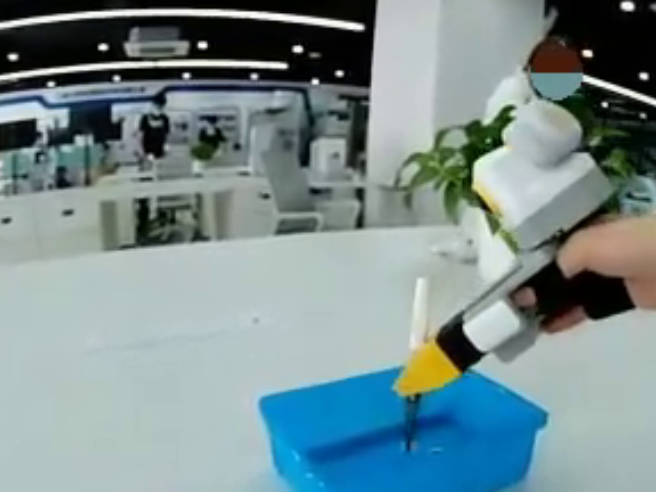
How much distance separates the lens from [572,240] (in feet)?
0.813

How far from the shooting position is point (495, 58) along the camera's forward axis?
3.056 m

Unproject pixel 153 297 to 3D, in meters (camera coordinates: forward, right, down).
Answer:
(0.736, -0.283, 0.077)

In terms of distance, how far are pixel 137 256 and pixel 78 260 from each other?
0.144m

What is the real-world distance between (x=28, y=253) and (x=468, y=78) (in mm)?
2900

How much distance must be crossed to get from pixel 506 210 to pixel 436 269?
63.5cm

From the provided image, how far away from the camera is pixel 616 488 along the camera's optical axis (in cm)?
26.7

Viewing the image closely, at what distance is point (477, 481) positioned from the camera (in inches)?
10.69

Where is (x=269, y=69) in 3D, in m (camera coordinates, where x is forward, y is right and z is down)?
(5.016, -0.699, -1.920)

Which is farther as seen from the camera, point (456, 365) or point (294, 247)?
point (294, 247)

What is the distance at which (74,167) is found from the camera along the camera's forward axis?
4.630 metres

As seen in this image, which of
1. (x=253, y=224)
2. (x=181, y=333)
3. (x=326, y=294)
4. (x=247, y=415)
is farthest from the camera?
(x=253, y=224)

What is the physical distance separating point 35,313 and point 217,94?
4.716 m

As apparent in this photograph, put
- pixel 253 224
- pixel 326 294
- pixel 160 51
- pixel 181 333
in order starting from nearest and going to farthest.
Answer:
pixel 181 333
pixel 326 294
pixel 253 224
pixel 160 51

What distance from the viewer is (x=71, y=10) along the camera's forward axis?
3.966 metres

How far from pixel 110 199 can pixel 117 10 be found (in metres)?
2.791

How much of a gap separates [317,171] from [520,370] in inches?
123.68

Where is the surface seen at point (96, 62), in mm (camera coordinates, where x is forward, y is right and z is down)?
(4759, -2726, -2068)

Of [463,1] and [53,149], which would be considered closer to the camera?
[463,1]

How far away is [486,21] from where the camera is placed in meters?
2.989

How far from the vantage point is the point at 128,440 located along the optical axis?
357 mm

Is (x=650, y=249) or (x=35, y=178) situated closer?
(x=650, y=249)

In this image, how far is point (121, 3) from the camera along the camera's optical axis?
4.077m
